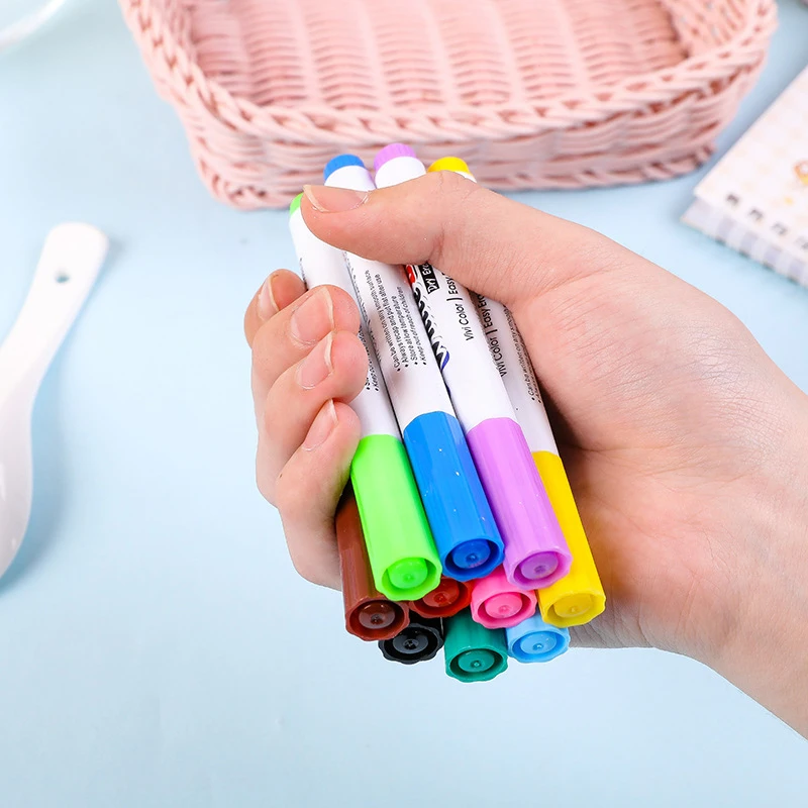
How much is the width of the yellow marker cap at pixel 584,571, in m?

0.012 meters

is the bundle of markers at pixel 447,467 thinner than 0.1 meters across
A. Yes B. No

A.

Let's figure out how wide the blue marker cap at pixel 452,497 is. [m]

0.011 meters

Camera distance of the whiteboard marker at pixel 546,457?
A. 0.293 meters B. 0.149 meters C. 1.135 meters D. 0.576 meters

A.

